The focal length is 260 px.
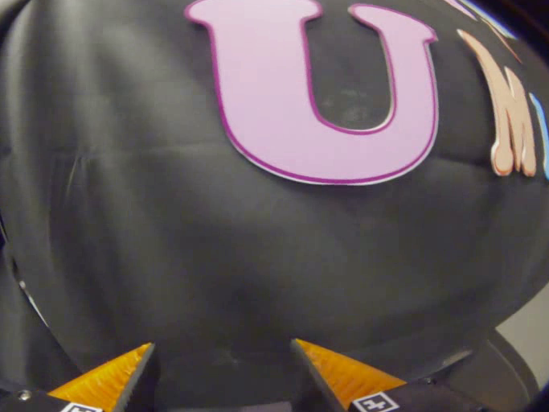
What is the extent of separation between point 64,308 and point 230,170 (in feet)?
0.919

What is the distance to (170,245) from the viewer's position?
11.68 inches

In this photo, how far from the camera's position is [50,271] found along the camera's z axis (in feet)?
0.679

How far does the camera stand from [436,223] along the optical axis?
0.340m

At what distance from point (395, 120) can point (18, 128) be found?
1.472 feet

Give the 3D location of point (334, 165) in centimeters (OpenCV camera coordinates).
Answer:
(7.2, -5.6, 30.3)

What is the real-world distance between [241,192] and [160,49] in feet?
0.732

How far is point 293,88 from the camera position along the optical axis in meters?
0.269

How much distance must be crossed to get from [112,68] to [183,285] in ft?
1.071

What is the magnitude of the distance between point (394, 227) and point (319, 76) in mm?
235

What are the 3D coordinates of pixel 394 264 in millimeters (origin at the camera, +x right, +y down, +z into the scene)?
(180, 90, 353)

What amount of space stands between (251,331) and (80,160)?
1.092 ft

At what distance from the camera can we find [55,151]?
216 mm

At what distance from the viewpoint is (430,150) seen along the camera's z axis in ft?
0.992

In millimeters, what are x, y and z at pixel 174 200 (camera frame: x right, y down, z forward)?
(-113, -9, 288)

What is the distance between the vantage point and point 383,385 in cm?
7.9

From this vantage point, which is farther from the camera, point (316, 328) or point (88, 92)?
point (316, 328)

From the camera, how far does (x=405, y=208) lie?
12.91 inches

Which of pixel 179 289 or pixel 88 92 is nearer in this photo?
pixel 88 92

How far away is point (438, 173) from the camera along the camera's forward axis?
315 mm
